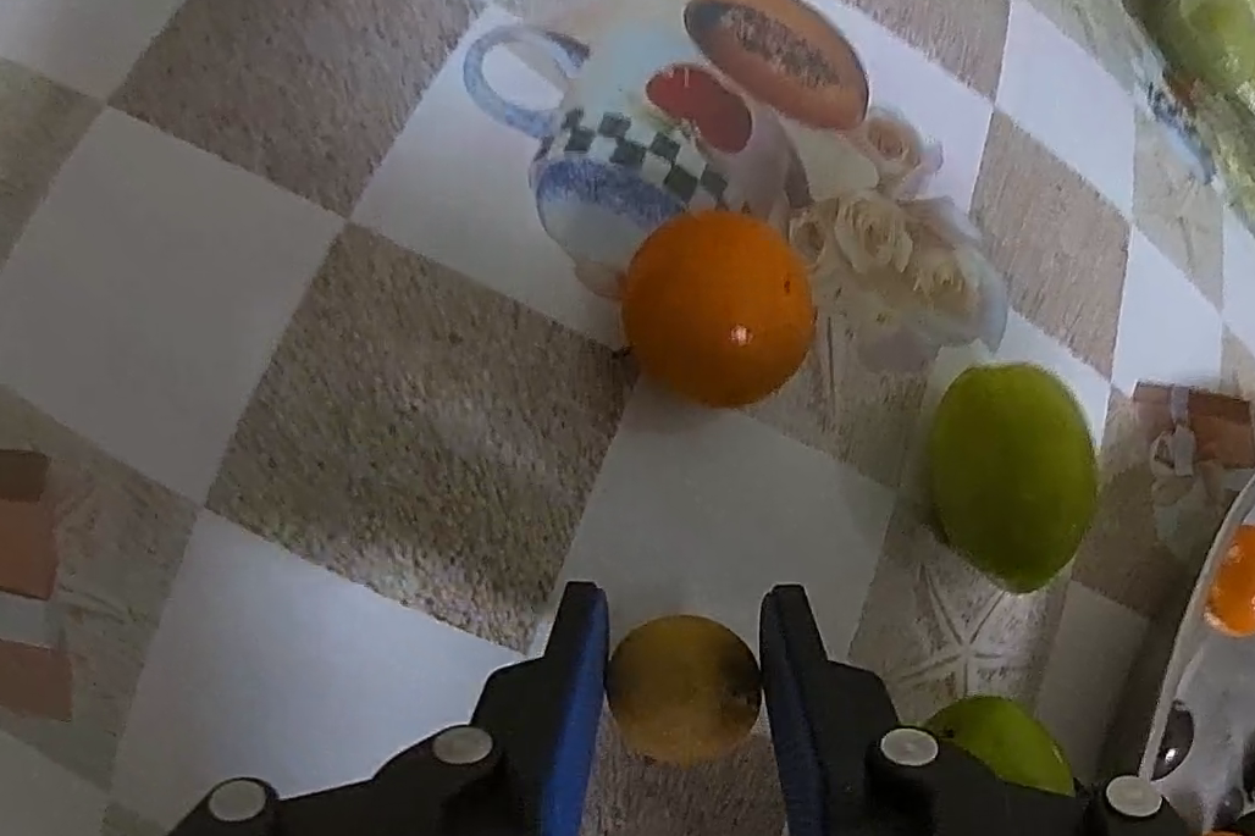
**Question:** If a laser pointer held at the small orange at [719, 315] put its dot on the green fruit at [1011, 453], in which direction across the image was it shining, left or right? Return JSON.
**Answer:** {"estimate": "right"}

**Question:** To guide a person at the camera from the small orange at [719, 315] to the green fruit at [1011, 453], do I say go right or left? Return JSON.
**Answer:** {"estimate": "right"}

